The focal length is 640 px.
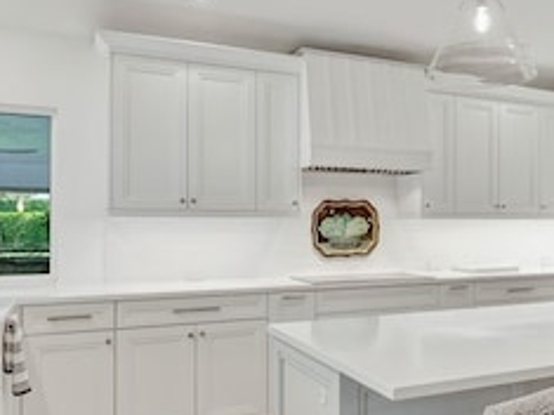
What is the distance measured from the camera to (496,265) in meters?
5.43

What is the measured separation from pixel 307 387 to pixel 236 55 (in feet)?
8.91

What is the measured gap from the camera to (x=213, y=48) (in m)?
4.25

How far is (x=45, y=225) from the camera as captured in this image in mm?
4446

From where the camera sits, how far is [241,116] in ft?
14.3

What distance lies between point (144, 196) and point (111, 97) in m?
0.61

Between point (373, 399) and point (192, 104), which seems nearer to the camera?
point (373, 399)

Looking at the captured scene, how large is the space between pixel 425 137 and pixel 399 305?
124cm

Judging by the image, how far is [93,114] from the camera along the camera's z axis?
4.48 metres

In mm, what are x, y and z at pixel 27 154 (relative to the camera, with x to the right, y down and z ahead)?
(-1496, -323, 4445)

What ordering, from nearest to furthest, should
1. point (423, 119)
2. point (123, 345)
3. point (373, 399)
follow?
1. point (373, 399)
2. point (123, 345)
3. point (423, 119)

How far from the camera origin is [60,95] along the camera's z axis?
4.44 meters

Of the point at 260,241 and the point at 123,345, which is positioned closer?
the point at 123,345

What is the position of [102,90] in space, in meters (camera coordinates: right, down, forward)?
(-1.04, -0.73, 4.41)

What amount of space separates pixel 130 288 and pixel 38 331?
54 cm

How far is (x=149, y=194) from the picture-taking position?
419 centimetres

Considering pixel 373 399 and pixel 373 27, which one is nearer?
pixel 373 399

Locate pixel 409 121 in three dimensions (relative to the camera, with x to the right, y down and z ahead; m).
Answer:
(0.98, -0.62, 4.59)

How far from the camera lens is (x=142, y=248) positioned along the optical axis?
4512 mm

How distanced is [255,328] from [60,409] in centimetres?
112

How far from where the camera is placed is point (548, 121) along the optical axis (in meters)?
5.16

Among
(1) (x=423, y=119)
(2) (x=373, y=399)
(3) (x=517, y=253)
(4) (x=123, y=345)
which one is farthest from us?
(3) (x=517, y=253)

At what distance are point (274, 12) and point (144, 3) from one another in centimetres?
72
